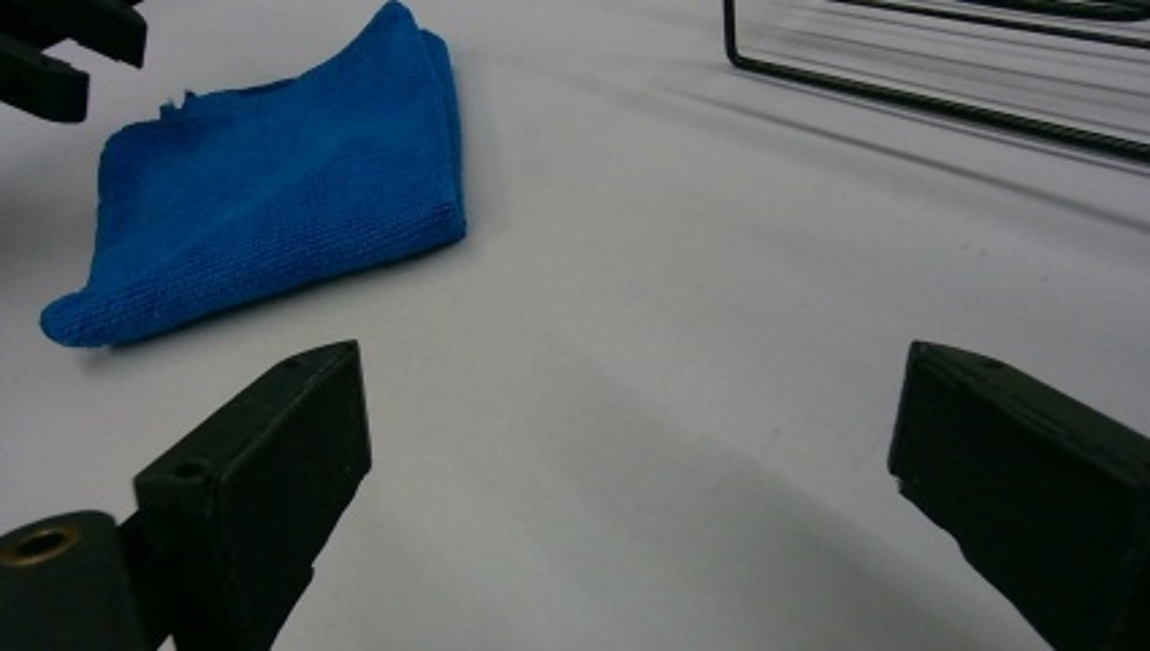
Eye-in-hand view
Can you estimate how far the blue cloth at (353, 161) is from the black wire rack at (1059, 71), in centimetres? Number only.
25.4
